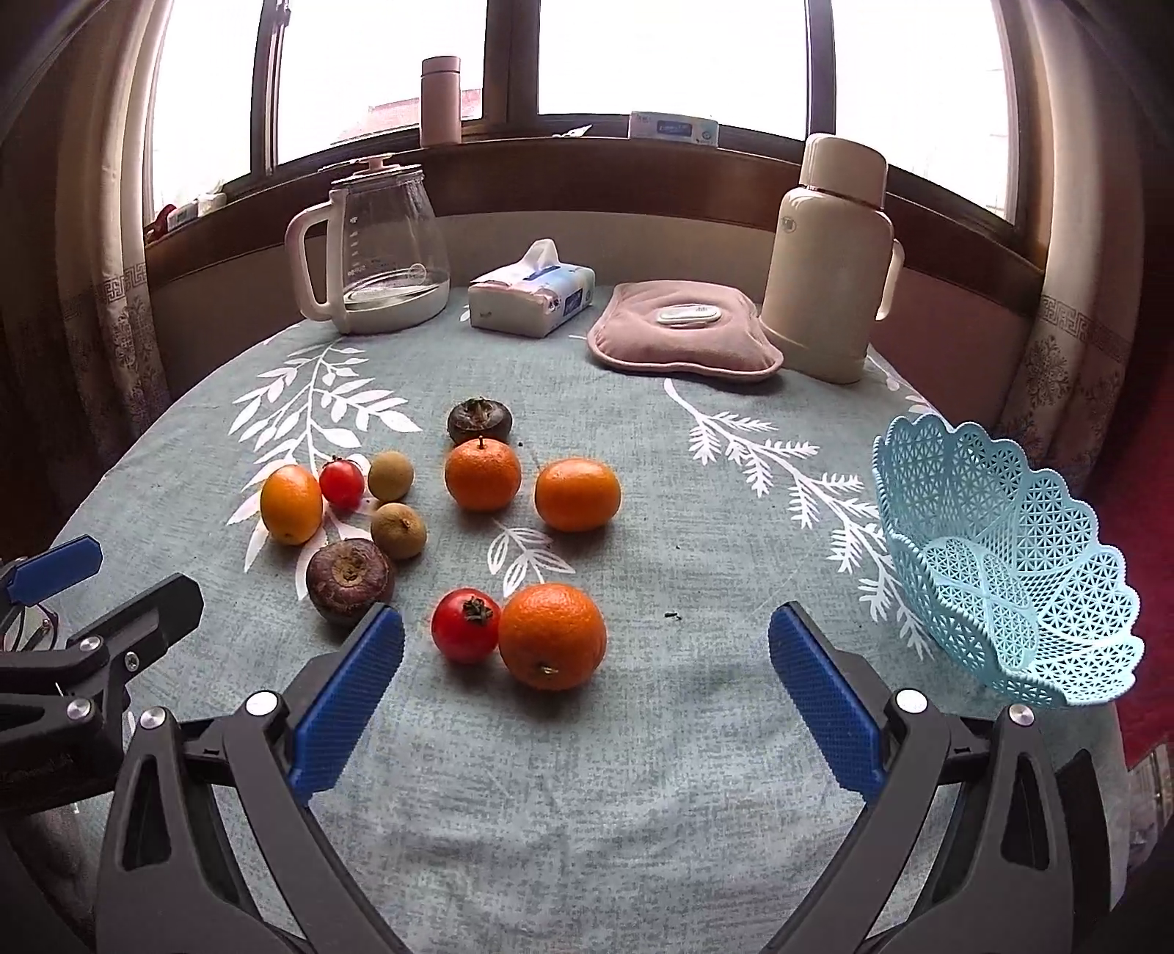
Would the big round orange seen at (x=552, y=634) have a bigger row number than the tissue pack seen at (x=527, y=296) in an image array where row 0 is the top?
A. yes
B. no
A. yes

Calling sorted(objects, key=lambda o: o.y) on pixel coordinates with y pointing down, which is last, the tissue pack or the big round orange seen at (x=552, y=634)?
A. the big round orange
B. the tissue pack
A. the big round orange

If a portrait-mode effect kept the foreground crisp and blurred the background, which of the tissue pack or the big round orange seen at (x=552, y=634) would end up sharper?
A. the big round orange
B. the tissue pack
A. the big round orange

